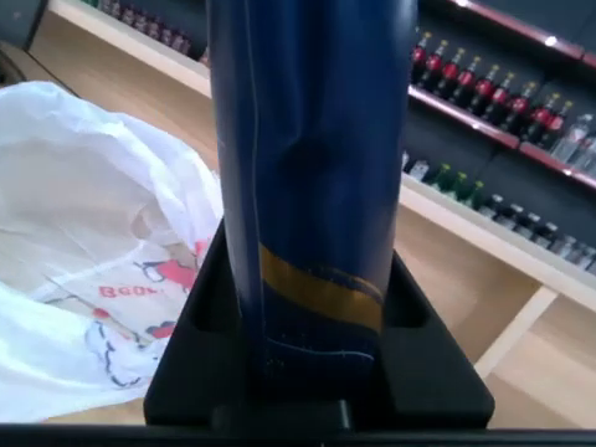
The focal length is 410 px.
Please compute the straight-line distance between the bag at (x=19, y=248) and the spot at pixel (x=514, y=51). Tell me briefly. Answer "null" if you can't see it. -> It's about 8.1ft.
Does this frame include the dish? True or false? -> False.
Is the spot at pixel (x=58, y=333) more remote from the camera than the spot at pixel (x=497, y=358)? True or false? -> False.
